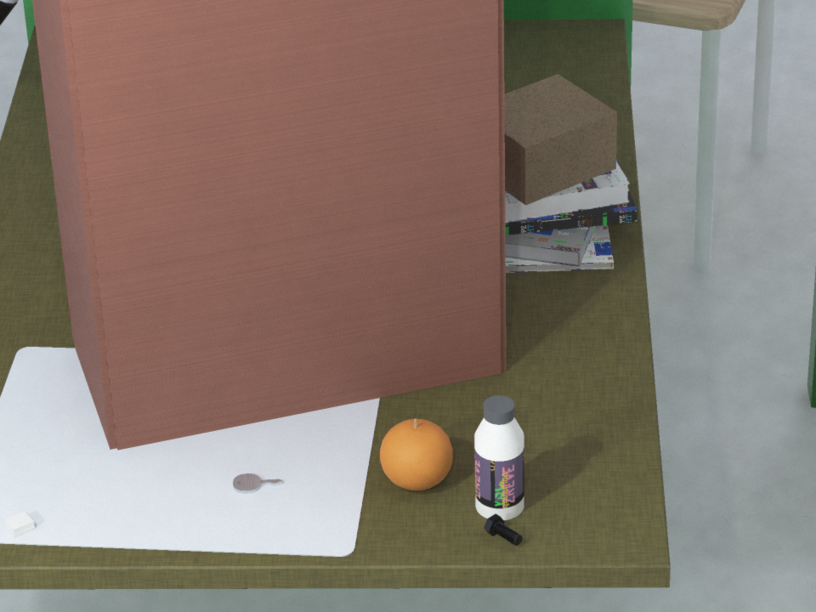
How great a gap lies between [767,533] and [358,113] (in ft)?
4.280

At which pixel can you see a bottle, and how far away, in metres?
(499, 461), 2.589 metres

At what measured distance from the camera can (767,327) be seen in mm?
4084

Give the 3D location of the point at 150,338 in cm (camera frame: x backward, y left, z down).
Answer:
(-267.5, 25.8, 3.3)

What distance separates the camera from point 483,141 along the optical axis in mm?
2664

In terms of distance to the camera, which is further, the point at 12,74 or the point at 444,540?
the point at 12,74

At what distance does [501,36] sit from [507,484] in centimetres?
43.5

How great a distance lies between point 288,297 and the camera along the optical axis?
269.8cm

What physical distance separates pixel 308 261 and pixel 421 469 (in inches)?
9.40

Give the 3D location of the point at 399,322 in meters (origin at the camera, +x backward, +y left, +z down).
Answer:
(-2.755, 0.009, 0.017)

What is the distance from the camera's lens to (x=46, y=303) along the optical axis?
2.964 meters

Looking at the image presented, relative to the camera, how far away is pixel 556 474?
8.819 feet

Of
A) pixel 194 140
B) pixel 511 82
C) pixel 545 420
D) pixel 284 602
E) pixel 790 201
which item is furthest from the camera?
pixel 790 201

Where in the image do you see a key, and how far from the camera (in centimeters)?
[251,483], 268.2 centimeters

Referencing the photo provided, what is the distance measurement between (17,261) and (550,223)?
605 millimetres

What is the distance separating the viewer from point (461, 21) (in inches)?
101.60

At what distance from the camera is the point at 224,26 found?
8.228 ft

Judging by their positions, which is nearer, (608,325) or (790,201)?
(608,325)

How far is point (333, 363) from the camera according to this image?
275.9cm
